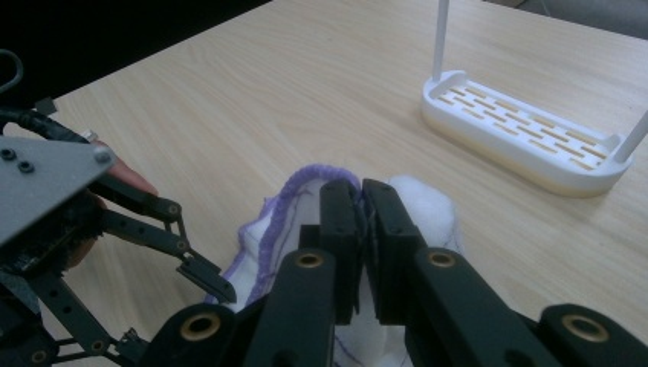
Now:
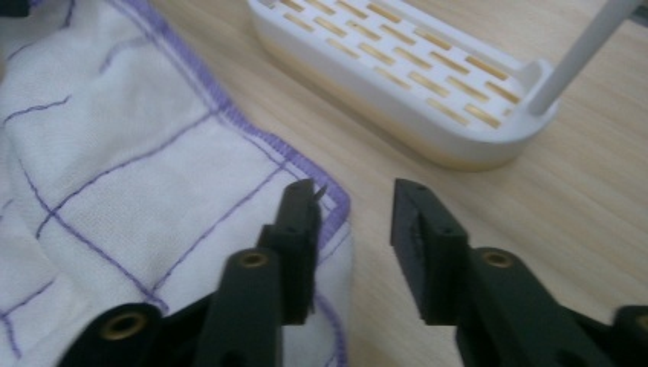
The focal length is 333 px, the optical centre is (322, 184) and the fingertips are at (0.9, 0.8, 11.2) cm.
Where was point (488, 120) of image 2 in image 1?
[585, 167]
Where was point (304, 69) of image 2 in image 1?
[458, 136]
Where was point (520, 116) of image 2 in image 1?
[608, 164]
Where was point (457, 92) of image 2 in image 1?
[562, 151]
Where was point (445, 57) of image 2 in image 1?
[551, 132]
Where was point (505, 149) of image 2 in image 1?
[600, 180]
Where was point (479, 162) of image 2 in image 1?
[582, 190]
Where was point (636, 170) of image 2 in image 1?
out of view
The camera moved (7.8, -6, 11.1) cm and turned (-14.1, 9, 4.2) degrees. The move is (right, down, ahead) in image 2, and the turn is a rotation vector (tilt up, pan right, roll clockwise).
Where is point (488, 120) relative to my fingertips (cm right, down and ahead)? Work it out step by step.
Same point in image 1: (585, 167)
Lens distortion: small
Corrected for the turn = (585, 167) rotated by (14.1, -9, -4.2) degrees = (514, 71)
Shift in y = 71 - 120 = -49 px
Pixels from centre = 71 - 184 = -113 px
Depth = (focal length * move down - pixels from centre * move ahead) / shift = (333 * (-6) - (-113) * 11.1) / (-49) = (-1998 - (-1254.3)) / (-49) = -743.7 / (-49) = 15.2 cm
Right of the camera = (x - centre x) * depth / focal length = (488 - 322) * 15.2 / 333 = 7.6 cm
Down from the camera = (y - centre y) * depth / focal length = (120 - 184) * 15.2 / 333 = -2.9 cm
Offset = (right, down, depth) - fingertips = (7.6, -2.9, 15.2) - (0.9, 0.8, 11.2) = (6.7, -3.7, 4.0) cm
Is that point where the fingertips would close? no
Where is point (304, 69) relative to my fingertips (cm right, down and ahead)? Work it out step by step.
Same point in image 1: (458, 136)
Lens distortion: small
Corrected for the turn = (458, 136) rotated by (14.1, -9, -4.2) degrees = (400, 44)
Shift in x = 400 - 304 = 96 px
Pixels from centre = 400 - 322 = 78 px
Depth = (focal length * move right - pixels from centre * move ahead) / shift = (333 * 7.8 - 78 * 11.1) / 96 = (2597.4 - 865.8) / 96 = 1731.6 / 96 = 18.0 cm
Right of the camera = (x - centre x) * depth / focal length = (304 - 322) * 18.0 / 333 = -1.0 cm
Down from the camera = (y - centre y) * depth / focal length = (69 - 184) * 18.0 / 333 = -6.2 cm
Offset = (right, down, depth) - fingertips = (-1.0, -6.2, 18.0) - (0.9, 0.8, 11.2) = (-1.9, -7.0, 6.8) cm
Is that point where the fingertips would close? no
